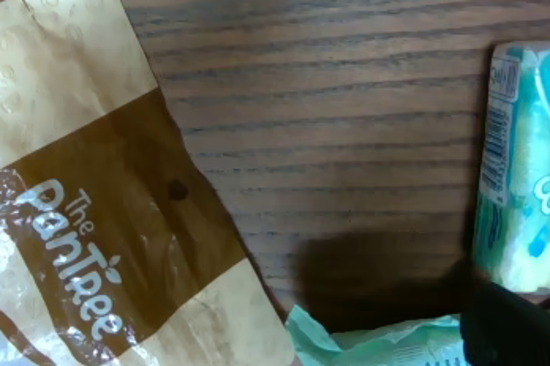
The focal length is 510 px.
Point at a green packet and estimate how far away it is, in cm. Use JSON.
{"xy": [397, 365], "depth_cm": 15.6}
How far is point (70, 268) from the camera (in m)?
0.153
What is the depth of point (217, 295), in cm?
17.7
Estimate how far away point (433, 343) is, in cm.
15.5
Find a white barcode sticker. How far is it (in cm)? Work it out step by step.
Pixel: (498, 112)
Edge pixels: (491, 198), (502, 101)
Apparent size = sqrt((502 - 491)^2 + (198 - 101)^2) = 98 px
Actual size: about 3.1 cm
Distance = focal length * actual size / apparent size = 510 * 3.1 / 98 = 16.1 cm
